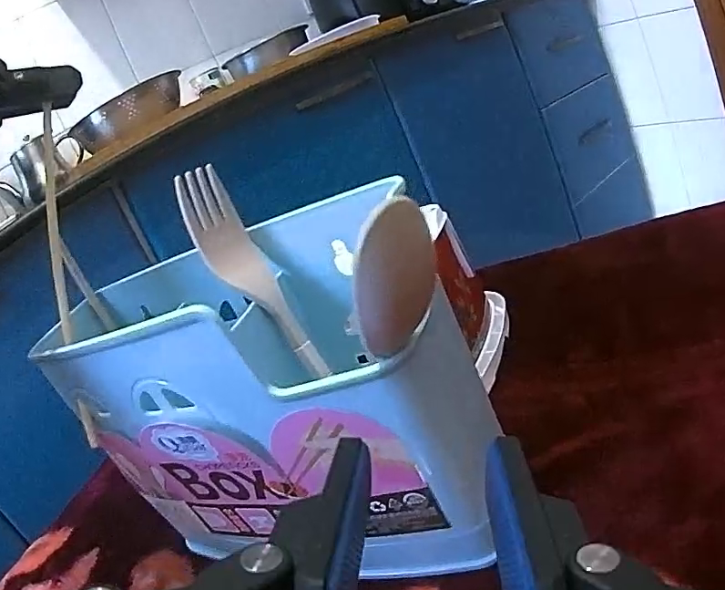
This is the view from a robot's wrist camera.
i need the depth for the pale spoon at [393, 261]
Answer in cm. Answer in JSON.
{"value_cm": 13.6}
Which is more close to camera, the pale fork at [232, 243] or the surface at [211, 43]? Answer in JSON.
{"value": "pale fork at [232, 243]"}
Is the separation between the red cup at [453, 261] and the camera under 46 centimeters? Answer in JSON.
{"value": true}
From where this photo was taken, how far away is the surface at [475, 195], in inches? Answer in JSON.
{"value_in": 41.0}
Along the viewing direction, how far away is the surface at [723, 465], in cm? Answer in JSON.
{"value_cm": 18.0}
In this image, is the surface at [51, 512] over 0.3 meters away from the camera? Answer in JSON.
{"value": true}
